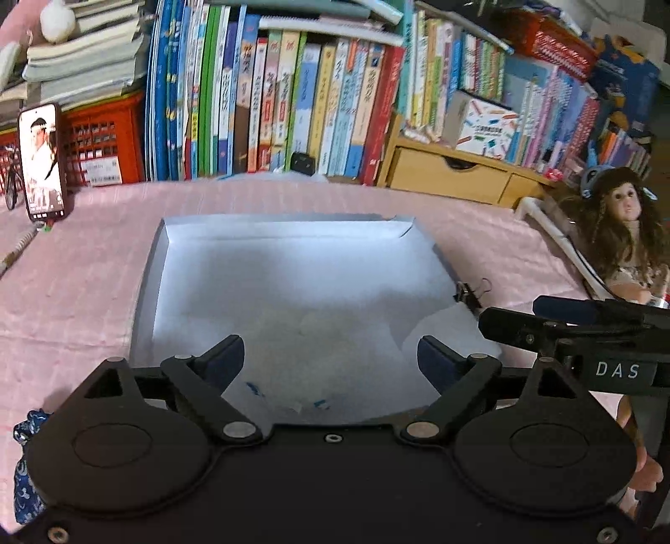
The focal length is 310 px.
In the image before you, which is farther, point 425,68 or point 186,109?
point 425,68

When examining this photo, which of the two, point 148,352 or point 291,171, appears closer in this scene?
point 148,352

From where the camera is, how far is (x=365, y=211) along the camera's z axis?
0.431 meters

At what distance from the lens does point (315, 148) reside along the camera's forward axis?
486mm

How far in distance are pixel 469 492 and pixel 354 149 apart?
0.502m

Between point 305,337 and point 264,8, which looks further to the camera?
point 264,8

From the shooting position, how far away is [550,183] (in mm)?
525

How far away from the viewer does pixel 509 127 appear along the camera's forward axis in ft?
1.491

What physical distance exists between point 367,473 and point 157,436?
0.043 m

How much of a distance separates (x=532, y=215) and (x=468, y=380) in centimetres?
56.3

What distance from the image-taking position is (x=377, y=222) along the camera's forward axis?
369 millimetres

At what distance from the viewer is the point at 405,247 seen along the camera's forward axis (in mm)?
374

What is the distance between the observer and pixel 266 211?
39.1 centimetres

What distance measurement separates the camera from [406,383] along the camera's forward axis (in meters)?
0.237

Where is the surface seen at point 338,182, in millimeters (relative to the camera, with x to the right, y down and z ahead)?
(10, -133, 500)

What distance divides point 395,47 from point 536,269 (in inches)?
15.29

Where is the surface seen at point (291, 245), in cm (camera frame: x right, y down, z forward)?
(-4.5, -1.9, 34.0)
